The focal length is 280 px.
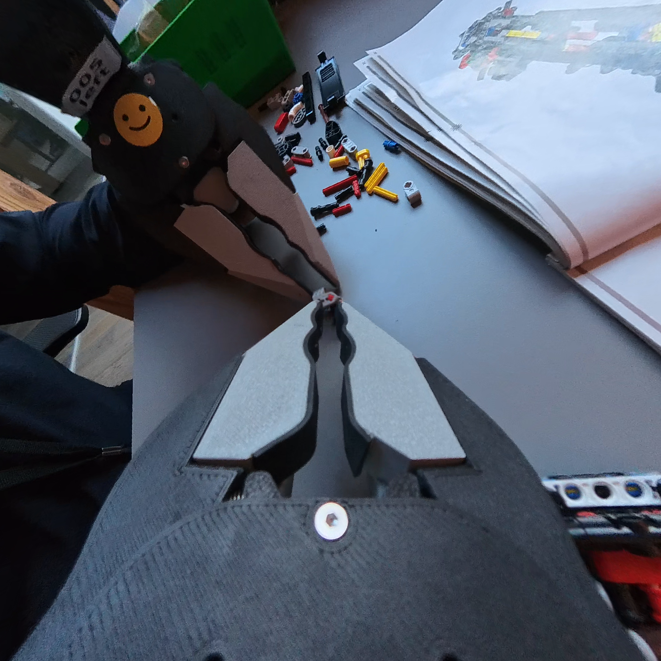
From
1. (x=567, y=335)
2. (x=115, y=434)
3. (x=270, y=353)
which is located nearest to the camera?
(x=270, y=353)

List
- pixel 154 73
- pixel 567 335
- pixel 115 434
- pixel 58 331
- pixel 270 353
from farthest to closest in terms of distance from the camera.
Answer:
pixel 58 331 > pixel 115 434 > pixel 154 73 > pixel 567 335 > pixel 270 353

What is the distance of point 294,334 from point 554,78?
20.5 centimetres

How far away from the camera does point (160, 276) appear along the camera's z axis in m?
0.320

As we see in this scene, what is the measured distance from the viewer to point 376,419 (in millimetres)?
73

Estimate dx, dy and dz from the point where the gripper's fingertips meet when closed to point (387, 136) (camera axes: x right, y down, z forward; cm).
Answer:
(4.8, -14.8, 7.8)

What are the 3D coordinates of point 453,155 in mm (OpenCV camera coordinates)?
(76, -109, 172)

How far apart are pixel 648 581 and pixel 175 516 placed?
0.122 meters

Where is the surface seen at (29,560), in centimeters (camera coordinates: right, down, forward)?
(-22.7, 17.3, 20.9)

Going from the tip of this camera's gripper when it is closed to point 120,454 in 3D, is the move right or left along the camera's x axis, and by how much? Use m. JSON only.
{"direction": "left", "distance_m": 0.206}

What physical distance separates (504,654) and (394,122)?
0.275m

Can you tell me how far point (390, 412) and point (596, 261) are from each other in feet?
0.427

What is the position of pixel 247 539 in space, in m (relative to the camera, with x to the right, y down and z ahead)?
(-0.014, 0.036, 0.047)

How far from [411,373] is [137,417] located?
0.262 metres

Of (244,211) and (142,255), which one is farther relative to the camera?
(142,255)

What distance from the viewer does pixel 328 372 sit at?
0.176m

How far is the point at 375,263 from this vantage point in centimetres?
19.0

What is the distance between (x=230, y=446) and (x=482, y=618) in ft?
0.179

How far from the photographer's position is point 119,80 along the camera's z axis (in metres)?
0.146

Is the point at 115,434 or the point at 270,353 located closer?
the point at 270,353

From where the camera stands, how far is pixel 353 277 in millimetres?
194

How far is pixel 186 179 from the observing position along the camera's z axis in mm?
164

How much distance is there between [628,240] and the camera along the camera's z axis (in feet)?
0.408

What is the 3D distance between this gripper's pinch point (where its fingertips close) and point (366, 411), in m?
0.086

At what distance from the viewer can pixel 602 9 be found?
0.510ft

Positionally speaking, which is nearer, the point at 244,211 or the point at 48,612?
the point at 48,612

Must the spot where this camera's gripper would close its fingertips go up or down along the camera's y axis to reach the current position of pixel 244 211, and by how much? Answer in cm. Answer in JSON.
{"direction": "up", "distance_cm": 7.7}
